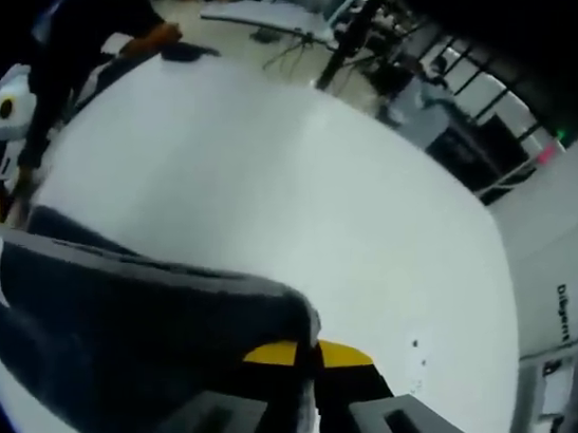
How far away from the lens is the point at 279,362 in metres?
0.08

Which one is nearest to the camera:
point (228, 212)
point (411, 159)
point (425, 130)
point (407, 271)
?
point (228, 212)

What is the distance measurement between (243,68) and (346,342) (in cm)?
51.3

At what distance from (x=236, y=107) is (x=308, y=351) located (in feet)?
1.10

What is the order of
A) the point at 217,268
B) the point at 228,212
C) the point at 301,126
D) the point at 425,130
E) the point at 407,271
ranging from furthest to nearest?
the point at 425,130 > the point at 301,126 > the point at 407,271 > the point at 228,212 > the point at 217,268

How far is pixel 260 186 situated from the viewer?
253 mm

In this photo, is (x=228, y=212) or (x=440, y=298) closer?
(x=228, y=212)

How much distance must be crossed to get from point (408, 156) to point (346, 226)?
1.005 feet

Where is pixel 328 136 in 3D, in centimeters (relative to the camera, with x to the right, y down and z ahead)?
(6.3, -13.4, 35.5)

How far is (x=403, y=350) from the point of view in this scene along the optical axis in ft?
0.69

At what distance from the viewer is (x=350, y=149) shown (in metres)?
0.36

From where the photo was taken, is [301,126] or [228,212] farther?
[301,126]

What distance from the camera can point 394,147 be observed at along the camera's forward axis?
0.44 metres

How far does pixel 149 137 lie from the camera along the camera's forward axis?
0.23 meters

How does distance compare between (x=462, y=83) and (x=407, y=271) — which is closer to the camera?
(x=407, y=271)

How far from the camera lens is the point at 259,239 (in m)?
0.22

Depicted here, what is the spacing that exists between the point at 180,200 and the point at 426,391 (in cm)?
38.3

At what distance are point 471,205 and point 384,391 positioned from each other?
68.7 centimetres

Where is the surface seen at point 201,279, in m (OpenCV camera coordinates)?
(-0.072, 0.049, 0.167)

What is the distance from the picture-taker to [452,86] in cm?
332.1

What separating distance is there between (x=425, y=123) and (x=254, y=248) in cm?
222.4

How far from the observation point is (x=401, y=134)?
205.6 cm

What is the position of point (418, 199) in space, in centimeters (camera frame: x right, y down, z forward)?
(24.4, -3.8, 37.4)
